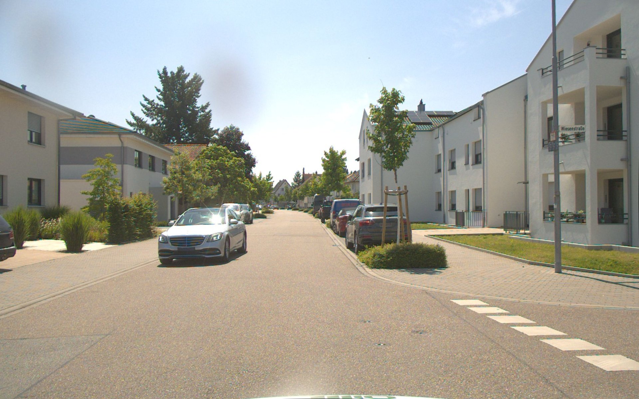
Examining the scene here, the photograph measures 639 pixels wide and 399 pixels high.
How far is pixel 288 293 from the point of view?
941 cm

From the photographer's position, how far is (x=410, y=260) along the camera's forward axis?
13467mm

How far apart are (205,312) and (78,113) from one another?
940 inches

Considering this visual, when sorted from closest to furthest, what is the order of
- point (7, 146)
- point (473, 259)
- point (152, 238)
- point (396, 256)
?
point (396, 256) < point (473, 259) < point (7, 146) < point (152, 238)

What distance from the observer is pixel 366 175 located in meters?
47.9

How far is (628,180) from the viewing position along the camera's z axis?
1948 centimetres

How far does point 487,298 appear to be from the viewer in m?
9.14

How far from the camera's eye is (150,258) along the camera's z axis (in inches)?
679

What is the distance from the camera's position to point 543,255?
52.4 feet

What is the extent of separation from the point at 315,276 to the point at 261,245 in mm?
10633

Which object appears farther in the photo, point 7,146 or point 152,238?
point 152,238

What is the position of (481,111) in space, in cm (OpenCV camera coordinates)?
(956, -495, 3288)

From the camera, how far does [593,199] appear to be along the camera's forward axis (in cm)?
2263

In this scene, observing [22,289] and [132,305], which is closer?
[132,305]

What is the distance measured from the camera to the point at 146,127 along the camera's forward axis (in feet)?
257

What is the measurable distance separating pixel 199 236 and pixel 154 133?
66.3 meters

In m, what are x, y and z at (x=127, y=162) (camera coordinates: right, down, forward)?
(-14.02, -2.29, 38.13)

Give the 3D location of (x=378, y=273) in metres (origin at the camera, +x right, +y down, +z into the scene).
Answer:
(1.26, 1.71, 12.56)

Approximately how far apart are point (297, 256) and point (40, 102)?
14.4m

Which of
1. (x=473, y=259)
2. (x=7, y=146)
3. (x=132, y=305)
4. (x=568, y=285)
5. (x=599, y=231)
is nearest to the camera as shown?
(x=132, y=305)

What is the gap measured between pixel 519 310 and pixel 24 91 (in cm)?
2551

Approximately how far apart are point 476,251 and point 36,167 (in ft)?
65.1

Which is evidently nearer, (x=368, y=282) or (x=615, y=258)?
(x=368, y=282)
